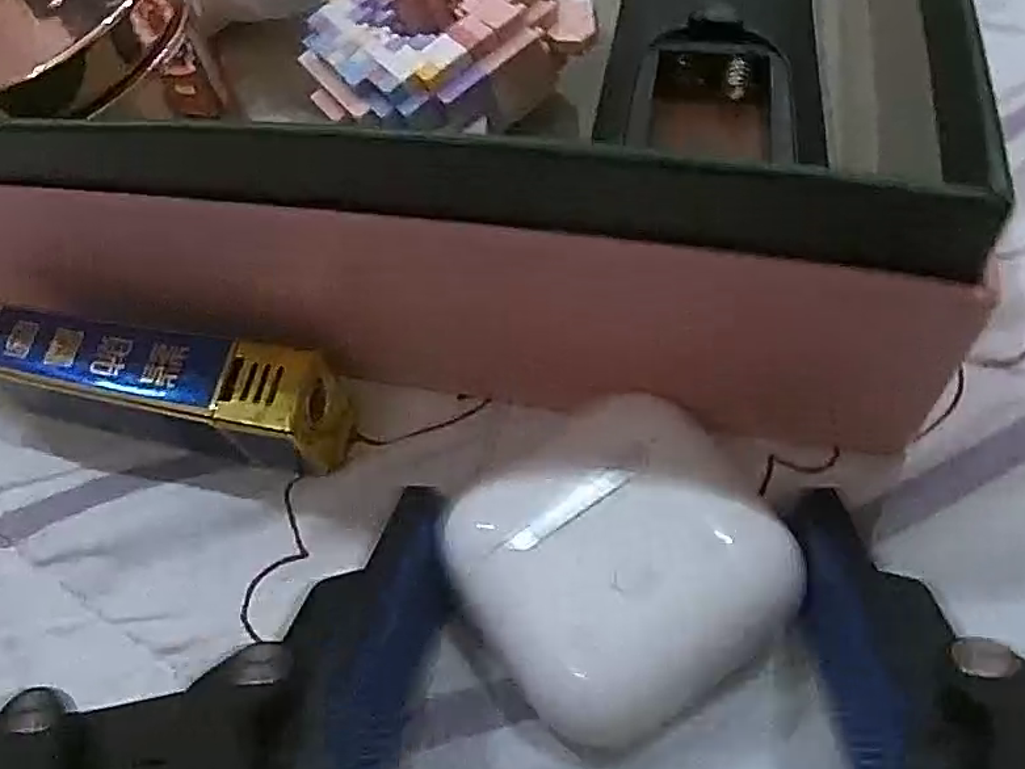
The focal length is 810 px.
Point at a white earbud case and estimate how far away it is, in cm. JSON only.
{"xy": [625, 596], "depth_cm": 9.8}
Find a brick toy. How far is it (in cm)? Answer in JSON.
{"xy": [448, 32], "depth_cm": 14.2}
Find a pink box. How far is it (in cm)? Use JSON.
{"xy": [395, 255], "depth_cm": 10.1}
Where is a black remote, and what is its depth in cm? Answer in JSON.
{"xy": [717, 12], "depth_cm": 15.5}
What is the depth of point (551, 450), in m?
0.112
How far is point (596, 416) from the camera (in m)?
0.115
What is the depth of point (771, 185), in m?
0.083
